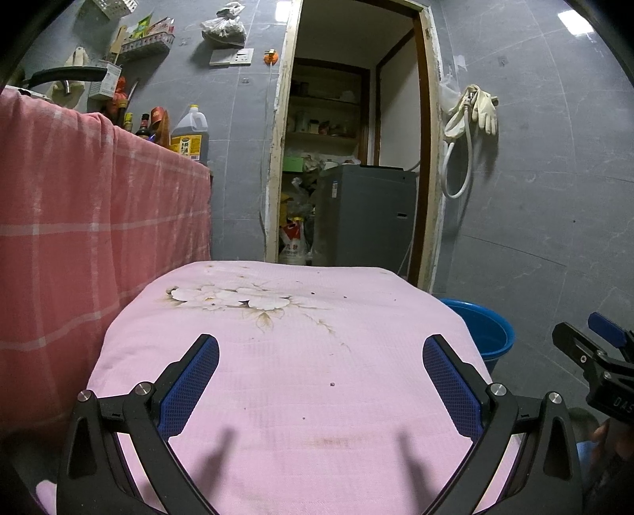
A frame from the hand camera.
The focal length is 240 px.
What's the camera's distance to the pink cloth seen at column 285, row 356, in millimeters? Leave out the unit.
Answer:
194
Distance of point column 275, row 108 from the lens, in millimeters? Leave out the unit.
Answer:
756
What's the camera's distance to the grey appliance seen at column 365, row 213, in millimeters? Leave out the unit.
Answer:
1301
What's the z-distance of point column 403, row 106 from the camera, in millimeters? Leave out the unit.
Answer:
1405
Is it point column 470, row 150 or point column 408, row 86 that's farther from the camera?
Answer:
point column 408, row 86
